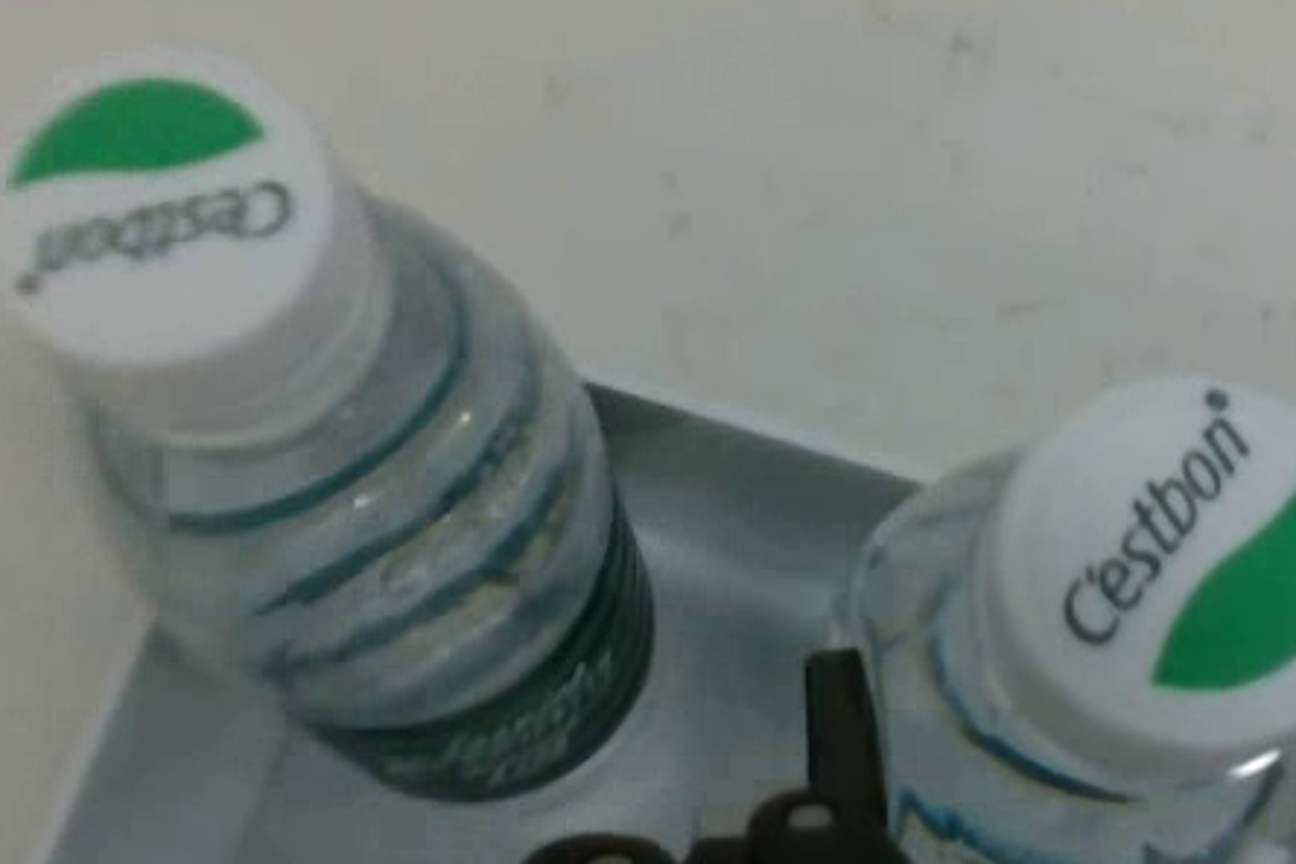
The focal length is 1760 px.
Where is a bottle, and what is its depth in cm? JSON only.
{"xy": [363, 506], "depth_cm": 18.9}
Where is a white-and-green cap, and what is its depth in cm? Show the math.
Pixel: (188, 246)
Edge pixels: (50, 349), (322, 148)
Size in the image = sqrt((322 - 50)**2 + (349 - 148)**2) = 338 px
Real size ~ 2.9 cm
Distance from the camera = focal length * real size / size in the image = 1760 * 2.9 / 338 = 15.1 cm
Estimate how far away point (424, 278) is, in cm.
18.7
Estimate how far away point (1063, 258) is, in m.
0.362
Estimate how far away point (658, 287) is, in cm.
35.9
